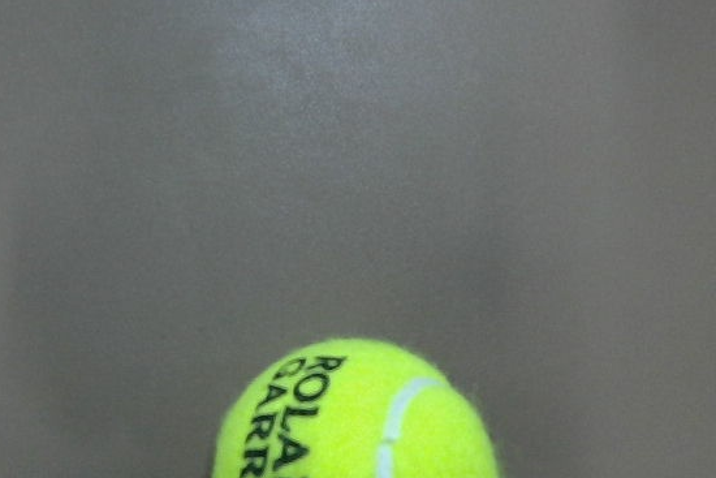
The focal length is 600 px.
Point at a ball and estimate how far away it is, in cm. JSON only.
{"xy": [353, 417], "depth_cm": 12.4}
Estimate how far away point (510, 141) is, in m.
0.20
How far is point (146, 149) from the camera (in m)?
0.19
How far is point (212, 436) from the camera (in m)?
0.18
